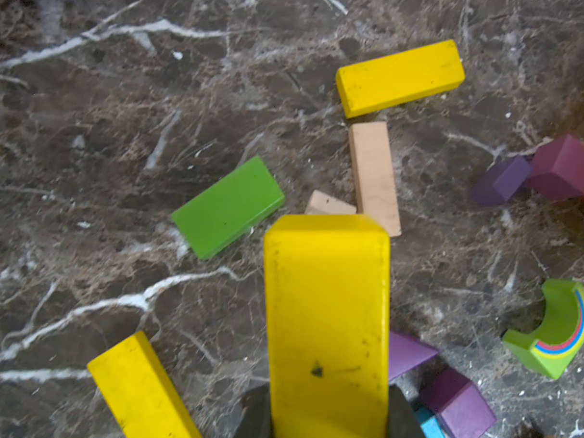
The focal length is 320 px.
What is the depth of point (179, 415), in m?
0.191
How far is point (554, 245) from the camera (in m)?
0.252
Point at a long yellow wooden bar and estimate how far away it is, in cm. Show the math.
Location: (327, 314)
Edges: (268, 346), (388, 344)
Size in pixels = sqrt((388 - 268)^2 + (346 - 344)^2) = 120 px
True size ≈ 2.8 cm
Depth = focal length * true size / size in pixels = 320 * 2.8 / 120 = 7.5 cm
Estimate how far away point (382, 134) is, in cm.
22.3
